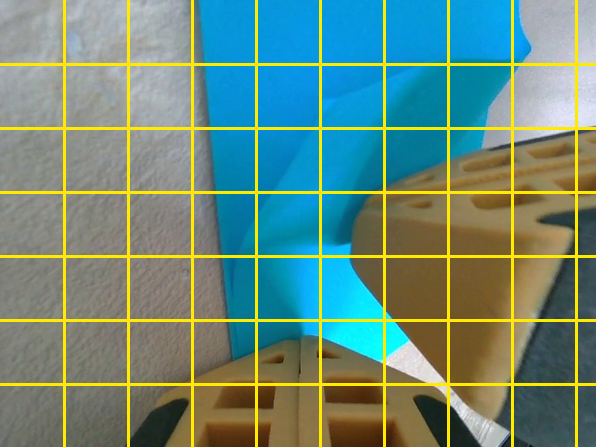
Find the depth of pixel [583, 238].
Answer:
About 4.6 cm.
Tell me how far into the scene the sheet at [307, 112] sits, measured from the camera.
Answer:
It's 7.3 cm away.
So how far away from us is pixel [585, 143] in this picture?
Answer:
Its depth is about 7.3 cm.
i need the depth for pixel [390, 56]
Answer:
Close to 8.2 cm.
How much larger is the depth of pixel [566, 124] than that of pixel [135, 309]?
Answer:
10.2 cm behind.
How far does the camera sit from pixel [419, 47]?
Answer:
Roughly 8.6 cm from the viewpoint.
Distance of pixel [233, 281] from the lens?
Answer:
7.4 cm from the camera.
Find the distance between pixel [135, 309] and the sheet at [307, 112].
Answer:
Somewhere around 4.9 cm.
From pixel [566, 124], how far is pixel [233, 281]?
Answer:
Approximately 17.5 cm.
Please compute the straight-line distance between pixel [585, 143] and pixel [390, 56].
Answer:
4.4 cm
